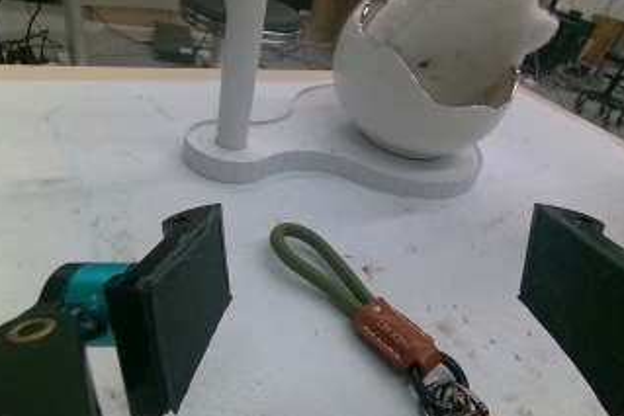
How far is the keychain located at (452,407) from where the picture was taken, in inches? That's 6.7 in.
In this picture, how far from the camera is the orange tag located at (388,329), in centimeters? Maybe 18.7 cm.
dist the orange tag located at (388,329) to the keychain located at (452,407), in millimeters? Somewhere around 40 mm.
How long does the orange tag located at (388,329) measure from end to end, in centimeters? Maybe 3.9 cm.
